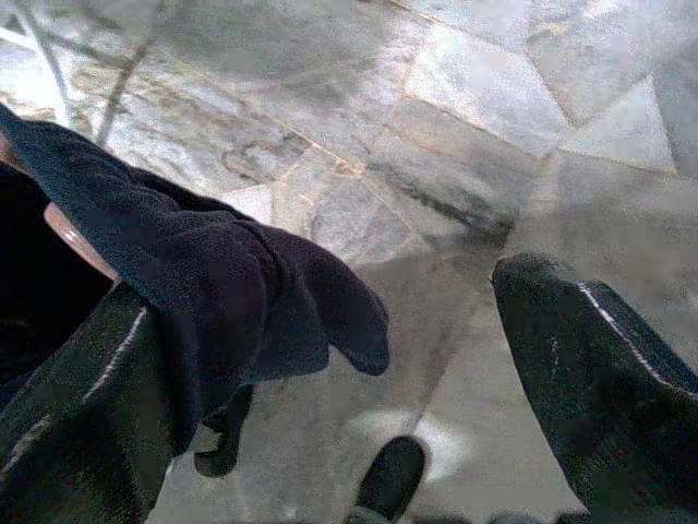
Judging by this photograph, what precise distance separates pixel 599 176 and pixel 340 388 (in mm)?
530

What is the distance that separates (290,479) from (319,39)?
77.8 centimetres

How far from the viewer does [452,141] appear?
74.7 cm

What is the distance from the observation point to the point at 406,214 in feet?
2.387

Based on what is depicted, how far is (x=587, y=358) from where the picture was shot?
0.218 ft

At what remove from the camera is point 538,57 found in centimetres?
75.8

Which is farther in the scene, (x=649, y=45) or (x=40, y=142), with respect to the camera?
(x=649, y=45)

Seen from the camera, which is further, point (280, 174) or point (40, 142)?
point (280, 174)

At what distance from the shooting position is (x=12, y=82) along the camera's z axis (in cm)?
96.6

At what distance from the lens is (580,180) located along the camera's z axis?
69.9 cm

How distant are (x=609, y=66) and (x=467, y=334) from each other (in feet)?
1.686

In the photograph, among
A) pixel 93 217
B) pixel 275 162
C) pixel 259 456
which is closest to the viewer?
pixel 93 217

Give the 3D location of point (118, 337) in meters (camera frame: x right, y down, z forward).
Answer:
(-0.033, 0.011, 0.062)

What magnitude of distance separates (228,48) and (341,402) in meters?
0.711

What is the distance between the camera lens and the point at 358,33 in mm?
831

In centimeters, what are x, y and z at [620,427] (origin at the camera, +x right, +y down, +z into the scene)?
(3.8, 2.4, 6.2)

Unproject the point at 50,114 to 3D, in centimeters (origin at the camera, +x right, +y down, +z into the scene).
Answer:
(-63.3, -30.4, 92.0)

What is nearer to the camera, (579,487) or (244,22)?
(579,487)

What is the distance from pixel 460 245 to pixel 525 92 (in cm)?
29.4

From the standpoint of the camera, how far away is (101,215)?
3.38 inches

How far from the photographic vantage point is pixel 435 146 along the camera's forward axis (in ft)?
2.456

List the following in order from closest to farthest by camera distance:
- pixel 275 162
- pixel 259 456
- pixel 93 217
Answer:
1. pixel 93 217
2. pixel 259 456
3. pixel 275 162

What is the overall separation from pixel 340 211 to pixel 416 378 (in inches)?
11.74
